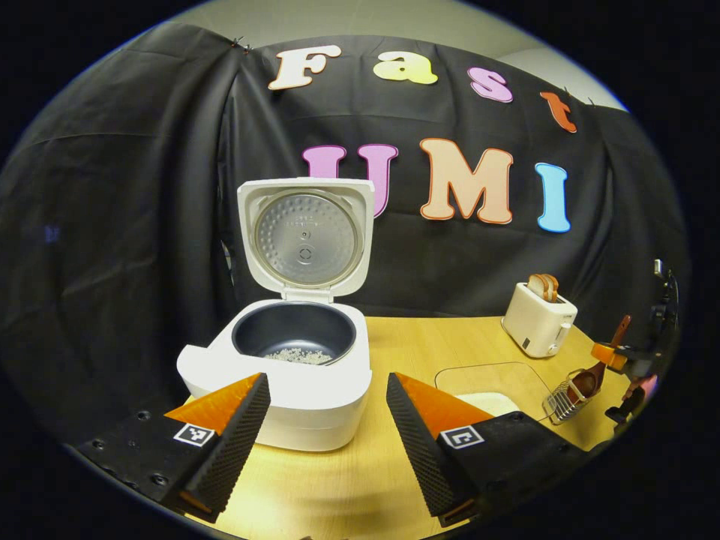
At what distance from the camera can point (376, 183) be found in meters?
0.68

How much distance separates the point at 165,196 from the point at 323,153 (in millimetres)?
496

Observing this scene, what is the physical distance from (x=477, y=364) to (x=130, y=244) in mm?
879

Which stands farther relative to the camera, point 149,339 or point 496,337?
point 496,337

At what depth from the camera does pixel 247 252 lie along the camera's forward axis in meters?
0.41

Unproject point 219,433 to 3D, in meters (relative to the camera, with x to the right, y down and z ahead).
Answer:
(-0.053, 0.074, 0.060)

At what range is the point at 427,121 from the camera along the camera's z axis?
1.967ft

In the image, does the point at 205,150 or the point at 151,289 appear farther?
the point at 205,150

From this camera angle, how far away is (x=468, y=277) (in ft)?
2.46

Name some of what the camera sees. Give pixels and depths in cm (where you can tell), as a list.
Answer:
- wire chopstick holder (563, 401)
- white toaster (538, 319)
- white rice cooker (295, 375): 21.1 cm

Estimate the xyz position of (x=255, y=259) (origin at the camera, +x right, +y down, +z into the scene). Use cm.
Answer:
(-19.6, -2.3, 41.9)

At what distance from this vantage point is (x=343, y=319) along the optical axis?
40.2 centimetres

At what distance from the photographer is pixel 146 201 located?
0.39m

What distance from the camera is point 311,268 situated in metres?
0.43

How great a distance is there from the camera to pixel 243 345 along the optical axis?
330 millimetres

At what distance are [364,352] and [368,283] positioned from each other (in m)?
0.48

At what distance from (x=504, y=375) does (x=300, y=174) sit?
32.54 inches

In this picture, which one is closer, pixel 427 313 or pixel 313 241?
pixel 313 241
